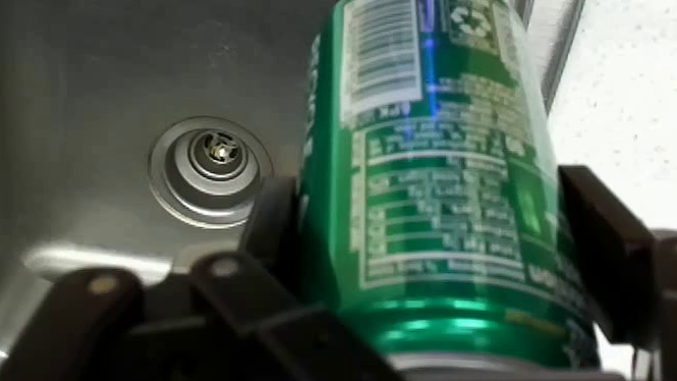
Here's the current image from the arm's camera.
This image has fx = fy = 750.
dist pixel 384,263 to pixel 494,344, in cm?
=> About 2.2 cm.
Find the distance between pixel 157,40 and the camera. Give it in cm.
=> About 58.2 cm.
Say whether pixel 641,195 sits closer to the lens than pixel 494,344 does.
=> No.
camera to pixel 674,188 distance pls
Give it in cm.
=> About 50.2 cm.
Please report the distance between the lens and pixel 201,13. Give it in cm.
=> About 56.9 cm.
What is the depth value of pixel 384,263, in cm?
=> About 12.7 cm.
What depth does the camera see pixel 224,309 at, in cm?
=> About 11.1 cm.
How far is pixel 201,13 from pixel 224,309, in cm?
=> About 49.2 cm.
